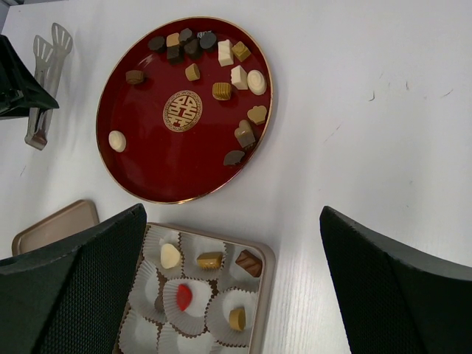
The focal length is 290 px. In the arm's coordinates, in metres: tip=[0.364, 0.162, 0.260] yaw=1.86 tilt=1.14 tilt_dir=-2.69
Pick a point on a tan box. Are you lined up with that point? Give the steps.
Tan box: pixel (264, 302)
Going straight down, the gripper lands at: (296, 232)
Offset right in the image ~ -0.039 m
Offset up in the image ~ -0.084 m
Image right, in the arm's axes = (cos(yaw), sin(yaw)) = (cos(1.86), sin(1.86)) = (-0.285, 0.958)
Image up, in the arm's axes = (-sin(yaw), cos(yaw)) = (-0.958, -0.285)
Move = offset right * image right + offset up * image up = -0.039 * (-0.285, 0.958) + (-0.084) * (-0.958, -0.285) = (0.092, -0.013) m
Target = tip + move = (0.364, 0.162) + (0.092, -0.013) = (0.456, 0.149) m
Distance to move = sqrt(0.092**2 + (-0.013)**2) = 0.093 m
Lined up (within 0.02 m)? 0.093 >= 0.02, so no
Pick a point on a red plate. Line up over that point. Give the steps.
Red plate: pixel (169, 169)
Going straight down, the gripper lands at: (296, 232)
Offset right in the image ~ -0.189 m
Offset up in the image ~ 0.096 m
Image right, in the arm's axes = (cos(yaw), sin(yaw)) = (cos(1.86), sin(1.86)) = (-0.285, 0.958)
Image up, in the arm's axes = (-sin(yaw), cos(yaw)) = (-0.958, -0.285)
Move = offset right * image right + offset up * image up = -0.189 * (-0.285, 0.958) + 0.096 * (-0.958, -0.285) = (-0.038, -0.208) m
Target = tip + move = (0.364, 0.162) + (-0.038, -0.208) = (0.326, -0.046) m
Distance to move = sqrt((-0.038)**2 + (-0.208)**2) = 0.211 m
Lined up before moving (within 0.02 m)? 0.211 >= 0.02, so no
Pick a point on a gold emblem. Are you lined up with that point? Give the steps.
Gold emblem: pixel (182, 110)
Going straight down, the gripper lands at: (296, 232)
Offset right in the image ~ -0.171 m
Offset up in the image ~ 0.191 m
Image right, in the arm's axes = (cos(yaw), sin(yaw)) = (cos(1.86), sin(1.86)) = (-0.285, 0.958)
Image up, in the arm's axes = (-sin(yaw), cos(yaw)) = (-0.958, -0.285)
Move = offset right * image right + offset up * image up = -0.171 * (-0.285, 0.958) + 0.191 * (-0.958, -0.285) = (-0.134, -0.218) m
Target = tip + move = (0.364, 0.162) + (-0.134, -0.218) = (0.230, -0.056) m
Distance to move = sqrt((-0.134)**2 + (-0.218)**2) = 0.256 m
Lined up (within 0.02 m)? 0.256 >= 0.02, so no
